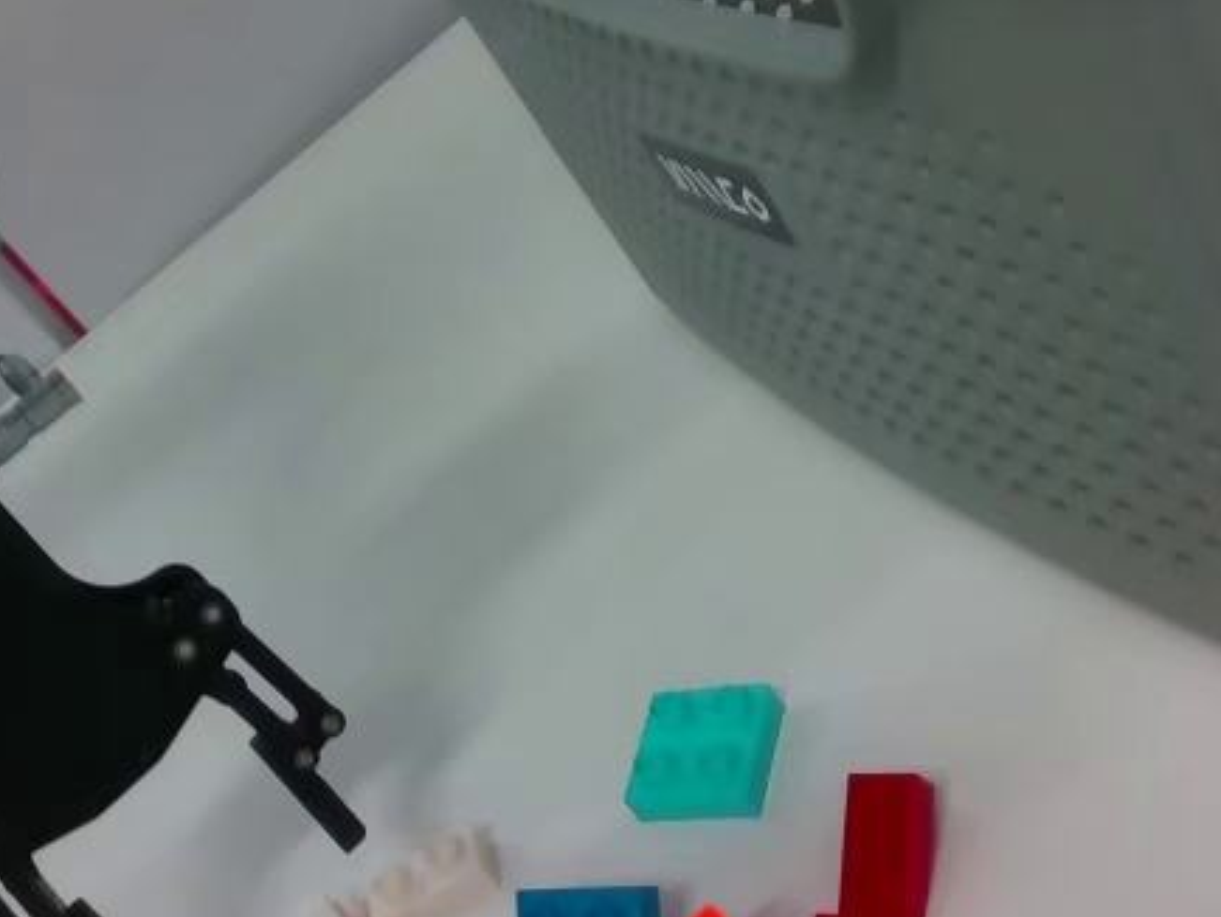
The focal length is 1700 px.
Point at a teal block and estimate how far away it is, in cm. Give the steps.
Pixel: (704, 760)
Edges: (640, 752), (772, 752)
Span in pixels = 772 − 640 = 132 px
Physical span ≈ 3.1 cm
Depth = focal length × physical span / span in pixels = 1700 × 3.1 / 132 = 39.9 cm
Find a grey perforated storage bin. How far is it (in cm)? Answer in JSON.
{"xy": [966, 198], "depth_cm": 27.7}
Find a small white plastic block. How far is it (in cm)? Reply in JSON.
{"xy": [434, 887], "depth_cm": 41.5}
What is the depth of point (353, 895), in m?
0.440
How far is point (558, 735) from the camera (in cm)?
43.6
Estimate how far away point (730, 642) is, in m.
0.423
